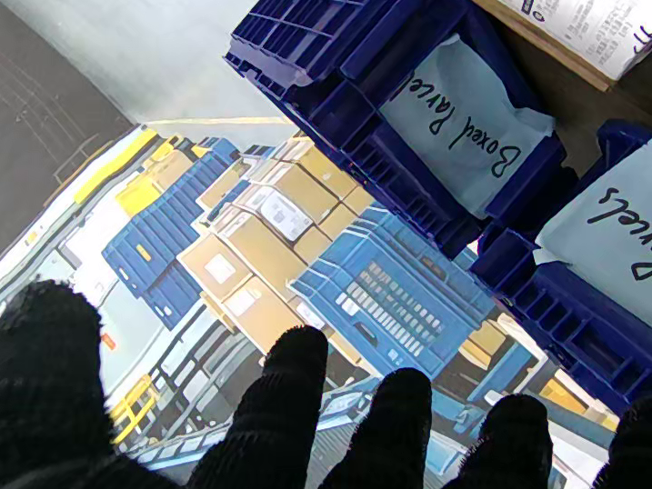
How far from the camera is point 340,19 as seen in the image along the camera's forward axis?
345 mm

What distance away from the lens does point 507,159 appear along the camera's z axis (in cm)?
38.3

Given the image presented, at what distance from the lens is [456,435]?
50.7cm

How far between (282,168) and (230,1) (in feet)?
0.961

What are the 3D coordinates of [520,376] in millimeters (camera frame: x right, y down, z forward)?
(206, 139, 512)

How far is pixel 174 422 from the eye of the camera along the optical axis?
1.955ft

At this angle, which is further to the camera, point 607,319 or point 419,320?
point 419,320

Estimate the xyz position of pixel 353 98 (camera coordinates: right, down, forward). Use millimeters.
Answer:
(19, -96, 324)

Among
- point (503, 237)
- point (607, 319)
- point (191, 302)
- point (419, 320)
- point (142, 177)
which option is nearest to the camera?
point (607, 319)

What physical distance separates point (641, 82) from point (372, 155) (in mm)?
171

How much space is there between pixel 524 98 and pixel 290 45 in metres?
0.185

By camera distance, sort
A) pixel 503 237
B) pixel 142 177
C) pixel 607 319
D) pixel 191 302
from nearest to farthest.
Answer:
1. pixel 607 319
2. pixel 503 237
3. pixel 191 302
4. pixel 142 177

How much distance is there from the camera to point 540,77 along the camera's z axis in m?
0.352

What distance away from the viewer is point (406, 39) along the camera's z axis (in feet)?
1.038

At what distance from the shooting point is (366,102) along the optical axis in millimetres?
325

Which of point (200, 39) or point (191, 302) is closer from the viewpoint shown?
point (191, 302)

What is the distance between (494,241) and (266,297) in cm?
33.9

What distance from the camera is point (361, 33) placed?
1.042ft

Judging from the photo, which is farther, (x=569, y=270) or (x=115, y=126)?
(x=115, y=126)

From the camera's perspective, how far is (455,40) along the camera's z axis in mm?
331

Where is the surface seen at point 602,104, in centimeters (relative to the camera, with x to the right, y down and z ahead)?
(18.7, -9.5, 31.7)

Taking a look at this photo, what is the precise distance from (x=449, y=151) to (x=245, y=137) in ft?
1.262

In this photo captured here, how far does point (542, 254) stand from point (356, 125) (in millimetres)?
145
